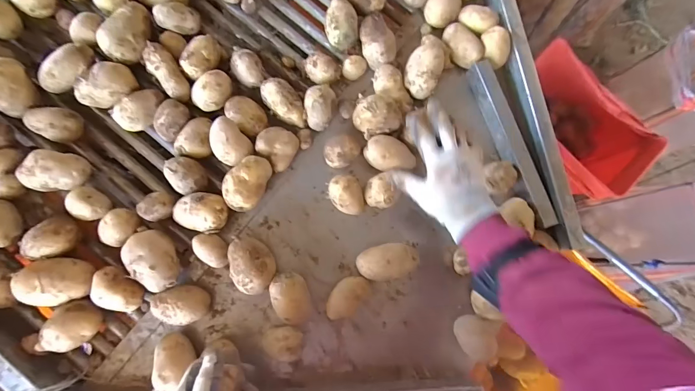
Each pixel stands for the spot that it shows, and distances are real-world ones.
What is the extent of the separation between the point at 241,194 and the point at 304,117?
6.27 inches

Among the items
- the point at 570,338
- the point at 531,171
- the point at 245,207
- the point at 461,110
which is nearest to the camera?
the point at 570,338

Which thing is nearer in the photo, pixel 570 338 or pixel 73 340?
pixel 570 338

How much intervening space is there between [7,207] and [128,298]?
22.0 cm

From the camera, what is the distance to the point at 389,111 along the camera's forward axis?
547 mm

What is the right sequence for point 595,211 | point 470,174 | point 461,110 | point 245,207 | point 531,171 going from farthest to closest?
point 595,211 → point 461,110 → point 531,171 → point 245,207 → point 470,174

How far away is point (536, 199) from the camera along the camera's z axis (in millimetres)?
565

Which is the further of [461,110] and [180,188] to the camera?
[461,110]

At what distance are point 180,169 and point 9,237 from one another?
25.5cm

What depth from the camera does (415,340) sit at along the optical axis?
0.563 m

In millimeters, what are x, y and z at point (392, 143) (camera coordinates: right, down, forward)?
(71, -81, 551)

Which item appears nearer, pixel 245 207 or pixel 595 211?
pixel 245 207

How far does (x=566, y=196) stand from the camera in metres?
0.553

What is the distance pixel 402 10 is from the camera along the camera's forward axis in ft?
2.149

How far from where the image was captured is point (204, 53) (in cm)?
55.2

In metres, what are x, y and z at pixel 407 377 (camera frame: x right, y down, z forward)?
(0.092, 0.277, 0.534)

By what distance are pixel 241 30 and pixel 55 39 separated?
314 mm

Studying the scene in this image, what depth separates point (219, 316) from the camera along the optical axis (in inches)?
20.80

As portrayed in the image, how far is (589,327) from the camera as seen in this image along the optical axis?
0.990 feet

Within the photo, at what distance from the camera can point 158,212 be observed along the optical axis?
506 mm

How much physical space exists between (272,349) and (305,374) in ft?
0.220

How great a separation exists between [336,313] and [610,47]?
182.8 centimetres

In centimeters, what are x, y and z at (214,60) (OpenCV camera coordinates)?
(-21.4, -21.8, 56.5)
